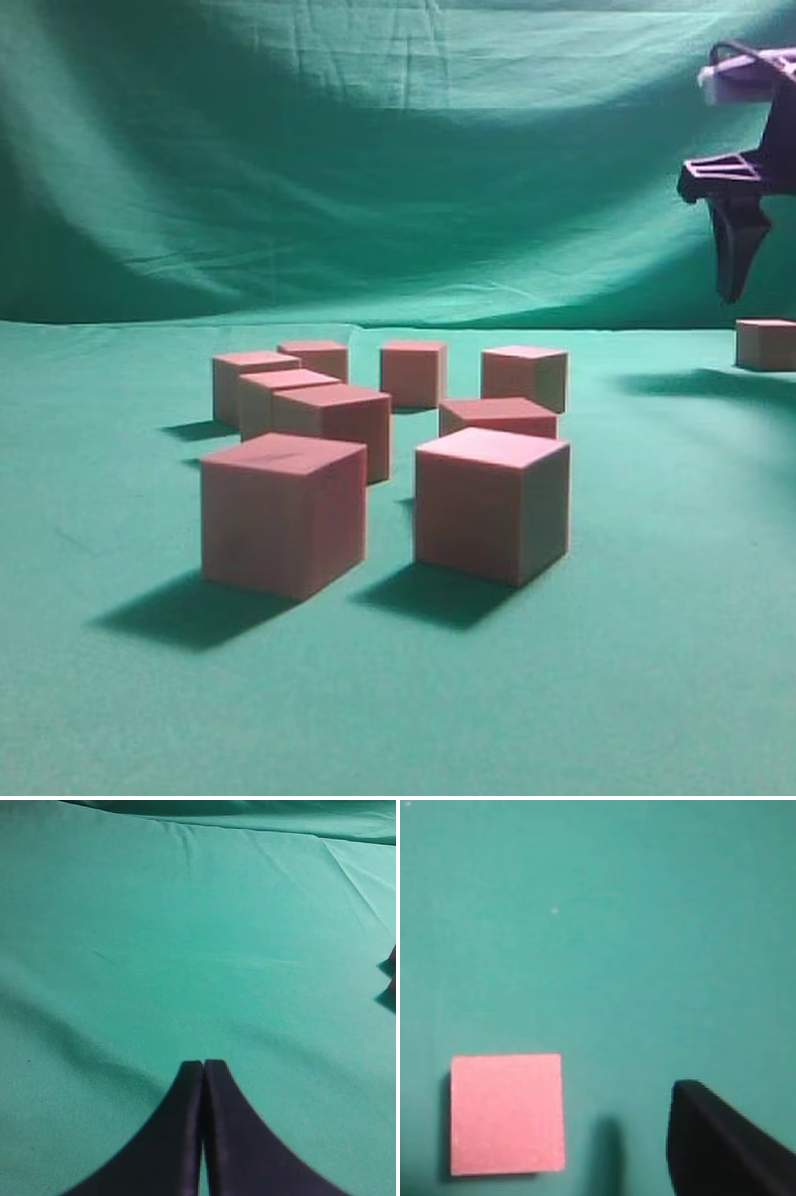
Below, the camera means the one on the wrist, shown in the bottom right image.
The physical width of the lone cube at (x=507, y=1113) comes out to 0.032 metres.
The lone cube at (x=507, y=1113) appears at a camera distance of 0.145 metres.
